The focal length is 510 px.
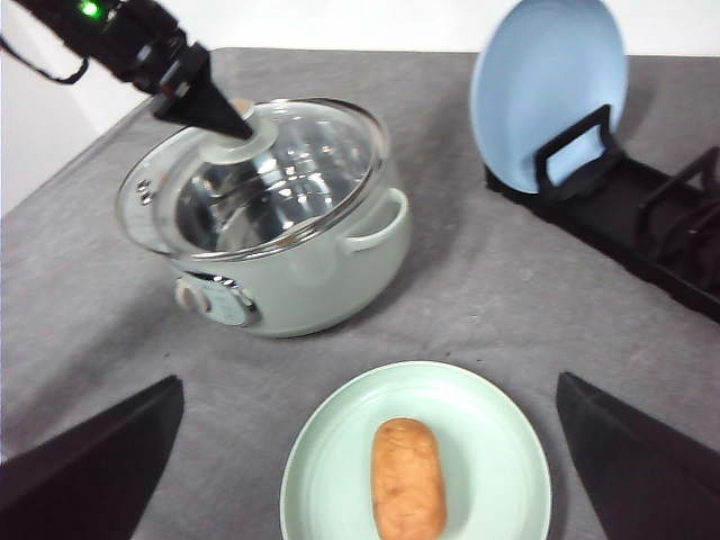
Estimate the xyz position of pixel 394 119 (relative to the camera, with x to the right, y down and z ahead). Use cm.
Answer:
(3.6, -21.8, 74.7)

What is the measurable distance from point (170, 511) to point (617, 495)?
432 mm

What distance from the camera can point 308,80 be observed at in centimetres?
88.8

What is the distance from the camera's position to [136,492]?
0.308 ft

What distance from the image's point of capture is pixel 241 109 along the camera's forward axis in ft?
1.548

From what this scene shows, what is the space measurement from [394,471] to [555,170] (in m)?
0.360

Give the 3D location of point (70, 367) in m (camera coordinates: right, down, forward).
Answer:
(-0.335, 0.110, 0.572)

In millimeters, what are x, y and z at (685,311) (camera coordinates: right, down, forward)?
(274, 37, 444)

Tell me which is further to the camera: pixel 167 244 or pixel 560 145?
pixel 560 145

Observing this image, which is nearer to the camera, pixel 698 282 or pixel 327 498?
pixel 327 498

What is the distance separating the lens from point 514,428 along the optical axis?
0.396m

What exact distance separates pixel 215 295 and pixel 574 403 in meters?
0.390

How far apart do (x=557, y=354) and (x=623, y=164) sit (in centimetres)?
24.4

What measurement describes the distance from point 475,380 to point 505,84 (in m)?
0.295

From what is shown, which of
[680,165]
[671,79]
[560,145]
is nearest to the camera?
[560,145]

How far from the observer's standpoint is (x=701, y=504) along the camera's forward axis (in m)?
0.075

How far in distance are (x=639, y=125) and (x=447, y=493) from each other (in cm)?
48.8

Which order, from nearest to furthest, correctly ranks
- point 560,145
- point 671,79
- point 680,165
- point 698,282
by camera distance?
point 698,282 < point 560,145 < point 680,165 < point 671,79

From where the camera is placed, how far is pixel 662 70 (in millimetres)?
671

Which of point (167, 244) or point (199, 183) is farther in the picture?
point (199, 183)

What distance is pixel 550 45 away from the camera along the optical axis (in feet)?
1.719

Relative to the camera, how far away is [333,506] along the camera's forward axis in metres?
0.399

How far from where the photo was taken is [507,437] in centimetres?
39.7
